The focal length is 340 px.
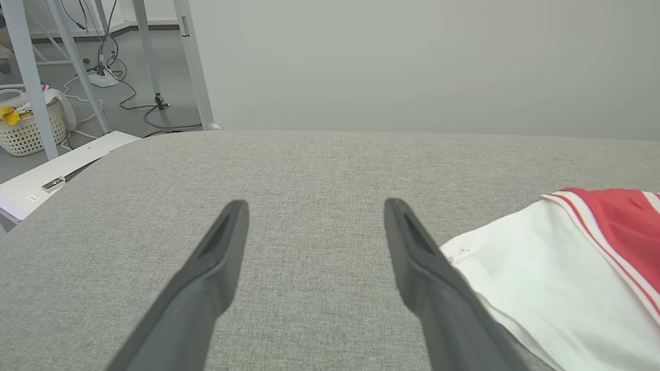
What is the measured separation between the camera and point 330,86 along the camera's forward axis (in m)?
0.585

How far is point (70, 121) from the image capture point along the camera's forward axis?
1.078 metres

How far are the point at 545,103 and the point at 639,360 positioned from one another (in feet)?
1.587

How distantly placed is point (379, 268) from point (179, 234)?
0.478ft

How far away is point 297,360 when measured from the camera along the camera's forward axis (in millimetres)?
171

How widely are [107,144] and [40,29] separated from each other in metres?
2.024

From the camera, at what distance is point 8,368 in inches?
6.39

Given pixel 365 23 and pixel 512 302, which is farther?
pixel 365 23

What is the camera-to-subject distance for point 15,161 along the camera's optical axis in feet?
3.173

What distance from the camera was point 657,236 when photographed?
0.751 feet

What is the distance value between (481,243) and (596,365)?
85 millimetres

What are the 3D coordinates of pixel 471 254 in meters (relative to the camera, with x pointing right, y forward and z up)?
(0.090, 0.224, -0.044)

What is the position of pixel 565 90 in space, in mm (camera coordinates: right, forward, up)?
(365, 547, 148)

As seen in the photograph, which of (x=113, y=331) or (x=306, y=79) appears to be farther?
(x=306, y=79)

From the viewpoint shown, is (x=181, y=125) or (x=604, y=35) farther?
(x=181, y=125)

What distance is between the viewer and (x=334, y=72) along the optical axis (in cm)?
57.1

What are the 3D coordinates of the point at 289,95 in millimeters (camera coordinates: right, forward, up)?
(-72, 603, 162)

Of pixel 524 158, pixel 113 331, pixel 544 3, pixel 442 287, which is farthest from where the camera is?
pixel 544 3

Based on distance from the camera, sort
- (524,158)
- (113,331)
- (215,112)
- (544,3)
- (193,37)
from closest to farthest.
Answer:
(113,331)
(524,158)
(544,3)
(193,37)
(215,112)

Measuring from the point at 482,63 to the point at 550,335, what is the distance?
1.509 ft

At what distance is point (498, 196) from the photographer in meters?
0.280

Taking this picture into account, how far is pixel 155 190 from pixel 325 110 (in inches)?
14.87

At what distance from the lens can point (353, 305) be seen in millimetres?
196
